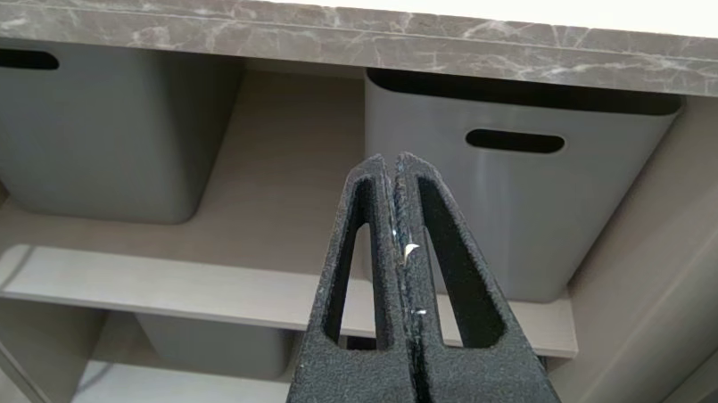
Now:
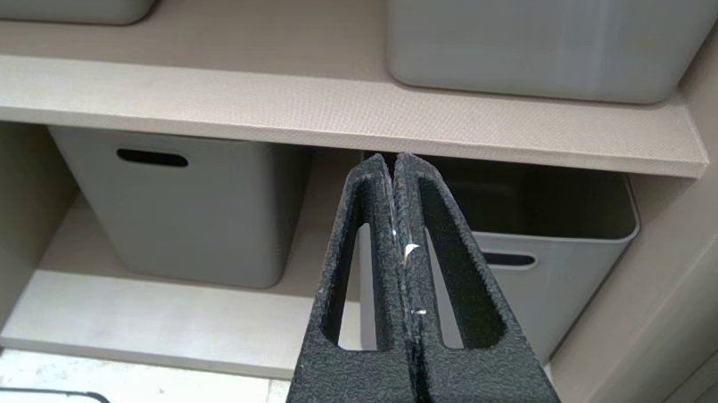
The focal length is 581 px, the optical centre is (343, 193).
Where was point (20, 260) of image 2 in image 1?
[76, 355]
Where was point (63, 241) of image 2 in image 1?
[109, 340]
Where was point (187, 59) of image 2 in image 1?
[228, 253]
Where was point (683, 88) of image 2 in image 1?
[570, 288]
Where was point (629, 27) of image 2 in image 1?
[525, 266]
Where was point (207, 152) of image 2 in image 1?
hidden
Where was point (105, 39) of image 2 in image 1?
[168, 234]
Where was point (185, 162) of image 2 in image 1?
hidden
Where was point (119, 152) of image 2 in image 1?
hidden
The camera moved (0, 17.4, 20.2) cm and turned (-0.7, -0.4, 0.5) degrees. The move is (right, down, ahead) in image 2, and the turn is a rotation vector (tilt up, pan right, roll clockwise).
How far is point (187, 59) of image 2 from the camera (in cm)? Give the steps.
In image 1: (228, 253)
Lens distortion: small
Without the rotation = (228, 253) rotated by (0.7, 0.4, -0.5) degrees = (233, 247)
Parallax in y = 247 - 59 = 188 px
Pixels from centre = 247 - 193 = 54 px
Depth = (focal length * move down - pixels from centre * move ahead) / parallax = (581 * 17.4 - 54 * 20.2) / 188 = (10109.4 - 1090.8) / 188 = 9018.6 / 188 = 48.0 cm
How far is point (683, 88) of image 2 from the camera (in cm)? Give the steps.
In image 1: (570, 288)
Lens distortion: small
Without the rotation = (570, 288) rotated by (0.7, 0.4, -0.5) degrees = (575, 279)
Parallax in y = 279 - 88 = 191 px
Pixels from centre = 279 - 193 = 86 px
Depth = (focal length * move down - pixels from centre * move ahead) / parallax = (581 * 17.4 - 86 * 20.2) / 191 = (10109.4 - 1737.2) / 191 = 8372.2 / 191 = 43.8 cm
